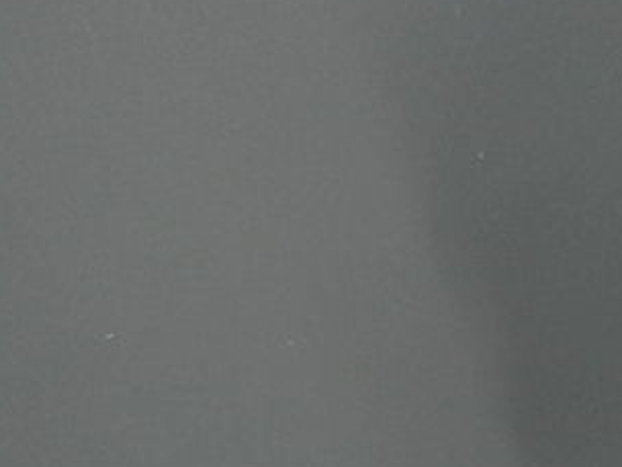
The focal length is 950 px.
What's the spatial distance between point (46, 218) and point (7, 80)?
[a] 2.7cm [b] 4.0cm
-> [b]
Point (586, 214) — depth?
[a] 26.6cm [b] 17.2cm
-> [a]
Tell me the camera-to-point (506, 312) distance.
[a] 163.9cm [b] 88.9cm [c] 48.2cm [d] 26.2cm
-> [d]
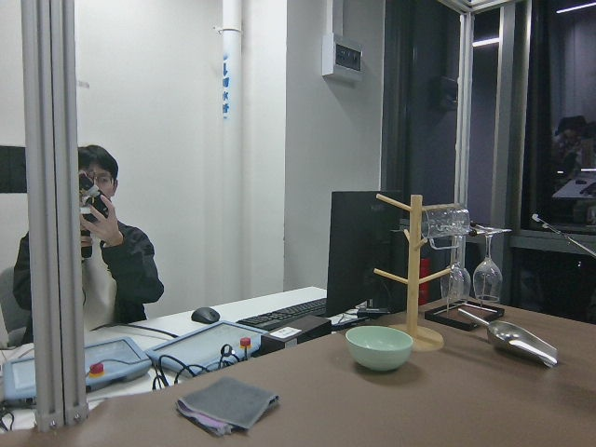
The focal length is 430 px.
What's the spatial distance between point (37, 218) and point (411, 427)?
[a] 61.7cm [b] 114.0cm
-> [a]
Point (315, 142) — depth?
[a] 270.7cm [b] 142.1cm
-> [a]
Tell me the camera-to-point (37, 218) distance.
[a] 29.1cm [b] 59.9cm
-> [b]
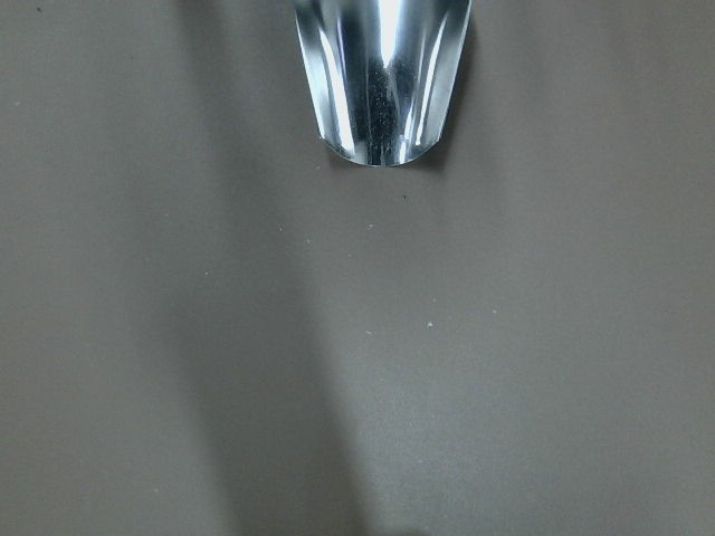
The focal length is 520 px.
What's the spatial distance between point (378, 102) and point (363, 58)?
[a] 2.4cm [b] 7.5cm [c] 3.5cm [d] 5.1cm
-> [a]
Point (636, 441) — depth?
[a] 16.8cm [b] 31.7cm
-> [b]
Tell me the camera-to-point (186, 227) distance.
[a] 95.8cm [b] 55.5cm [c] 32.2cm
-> [c]
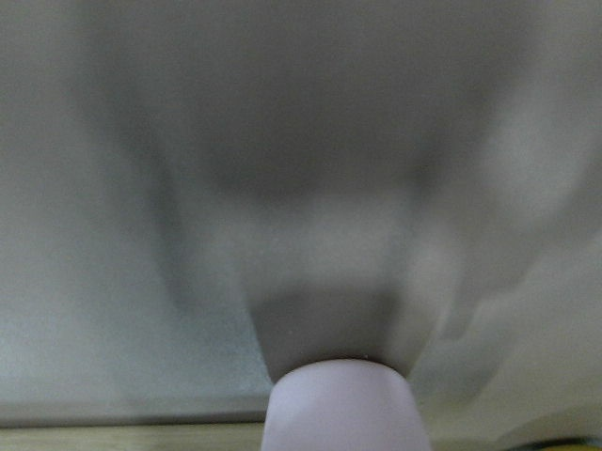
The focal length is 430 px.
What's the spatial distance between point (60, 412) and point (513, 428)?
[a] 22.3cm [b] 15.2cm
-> [a]
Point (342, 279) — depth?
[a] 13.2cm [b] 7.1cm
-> [a]
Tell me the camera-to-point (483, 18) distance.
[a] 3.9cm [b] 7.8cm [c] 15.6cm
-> [b]
